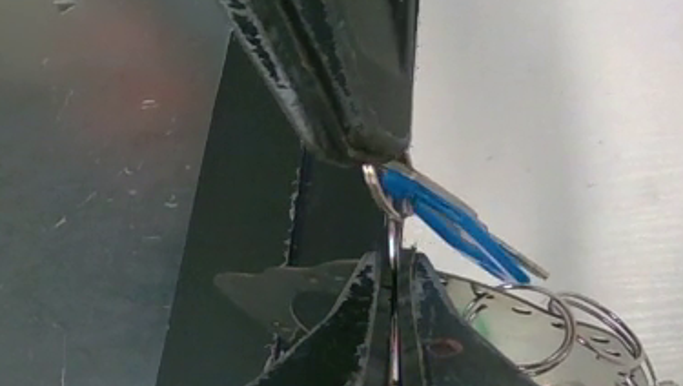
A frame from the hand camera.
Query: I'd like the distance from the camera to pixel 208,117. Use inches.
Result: It's about 19.1 inches away.
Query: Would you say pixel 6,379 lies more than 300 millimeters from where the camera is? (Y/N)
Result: Y.
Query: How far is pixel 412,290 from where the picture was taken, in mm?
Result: Roughly 119 millimeters.
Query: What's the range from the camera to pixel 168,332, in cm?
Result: About 42.4 centimeters from the camera.
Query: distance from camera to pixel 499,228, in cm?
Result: It's about 37.1 centimeters away.
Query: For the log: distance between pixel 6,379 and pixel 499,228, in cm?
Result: Somewhere around 28.8 centimeters.
